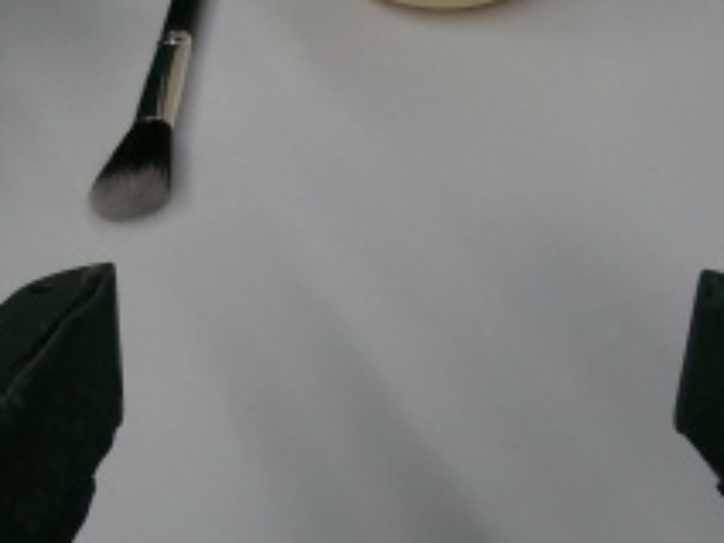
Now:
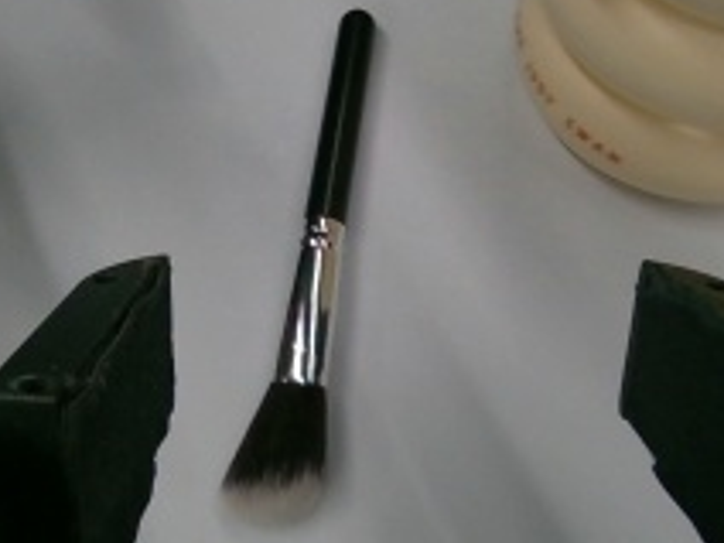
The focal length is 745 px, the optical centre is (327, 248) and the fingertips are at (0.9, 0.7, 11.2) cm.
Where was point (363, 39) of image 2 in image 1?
out of view
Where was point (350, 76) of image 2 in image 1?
out of view
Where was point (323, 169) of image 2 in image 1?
[176, 2]
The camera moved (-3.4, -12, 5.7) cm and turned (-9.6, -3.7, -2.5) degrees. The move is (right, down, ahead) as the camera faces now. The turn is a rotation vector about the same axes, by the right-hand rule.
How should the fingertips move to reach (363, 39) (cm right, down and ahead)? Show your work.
Same point in image 1: out of view, so can't triangulate
Depth by eye ≈ 22.9 cm
Right of the camera = (x - centre x) · depth / focal length = (363 - 327) · 22.9 / 745 = 1.1 cm
Down from the camera = (y - centre y) · depth / focal length = (39 - 248) · 22.9 / 745 = -6.4 cm
Offset = (right, down, depth) - fingertips = (1.1, -6.4, 22.9) - (0.9, 0.7, 11.2) = (0.2, -7.1, 11.7) cm
Between the fingers? no
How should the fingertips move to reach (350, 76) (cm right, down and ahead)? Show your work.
Same point in image 1: out of view, so can't triangulate
Depth by eye ≈ 22.3 cm
Right of the camera = (x - centre x) · depth / focal length = (350 - 327) · 22.3 / 745 = 0.7 cm
Down from the camera = (y - centre y) · depth / focal length = (76 - 248) · 22.3 / 745 = -5.1 cm
Offset = (right, down, depth) - fingertips = (0.7, -5.1, 22.3) - (0.9, 0.7, 11.2) = (-0.2, -5.8, 11.1) cm
Between the fingers? no
